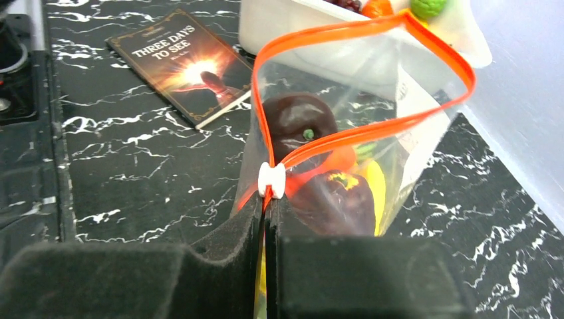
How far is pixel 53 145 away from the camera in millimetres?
347

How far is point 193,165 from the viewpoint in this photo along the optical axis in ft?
1.255

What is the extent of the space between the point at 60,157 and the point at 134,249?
1.299 ft

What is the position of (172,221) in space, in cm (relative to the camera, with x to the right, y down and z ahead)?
(-12.9, 7.0, 33.9)

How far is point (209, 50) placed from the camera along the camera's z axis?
47.7cm

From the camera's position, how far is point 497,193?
1.680ft

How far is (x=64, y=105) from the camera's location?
377 mm

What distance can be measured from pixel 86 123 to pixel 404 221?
0.460 m

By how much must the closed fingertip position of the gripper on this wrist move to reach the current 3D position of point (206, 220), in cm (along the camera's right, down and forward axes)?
(-8.4, 5.3, 20.2)

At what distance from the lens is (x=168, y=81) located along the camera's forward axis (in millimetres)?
431

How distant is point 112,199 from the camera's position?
1.095 ft

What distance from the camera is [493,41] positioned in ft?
1.837

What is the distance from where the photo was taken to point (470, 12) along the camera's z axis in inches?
20.27

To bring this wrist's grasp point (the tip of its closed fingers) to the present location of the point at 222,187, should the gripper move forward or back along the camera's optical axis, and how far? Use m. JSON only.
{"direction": "forward", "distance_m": 0.229}

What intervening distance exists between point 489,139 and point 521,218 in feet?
0.561

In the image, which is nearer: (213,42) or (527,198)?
(213,42)

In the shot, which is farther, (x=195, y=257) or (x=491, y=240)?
(x=491, y=240)

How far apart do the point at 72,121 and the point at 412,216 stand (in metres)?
0.492

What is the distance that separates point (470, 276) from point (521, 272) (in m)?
0.100

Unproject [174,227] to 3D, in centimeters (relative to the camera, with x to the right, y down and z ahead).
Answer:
(-12.6, 7.6, 33.6)

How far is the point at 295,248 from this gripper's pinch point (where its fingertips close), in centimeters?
11.3

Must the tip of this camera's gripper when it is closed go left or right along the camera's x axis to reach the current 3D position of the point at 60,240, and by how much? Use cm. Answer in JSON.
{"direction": "left", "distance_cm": 22.5}

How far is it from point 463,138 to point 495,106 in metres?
0.098

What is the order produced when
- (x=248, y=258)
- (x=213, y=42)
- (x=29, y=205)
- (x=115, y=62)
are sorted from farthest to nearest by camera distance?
(x=213, y=42), (x=115, y=62), (x=29, y=205), (x=248, y=258)

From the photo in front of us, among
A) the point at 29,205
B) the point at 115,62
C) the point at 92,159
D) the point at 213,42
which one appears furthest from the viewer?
the point at 213,42

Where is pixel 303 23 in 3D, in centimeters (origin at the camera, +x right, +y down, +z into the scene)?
(3.2, -20.8, 43.1)

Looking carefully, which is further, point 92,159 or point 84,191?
point 92,159
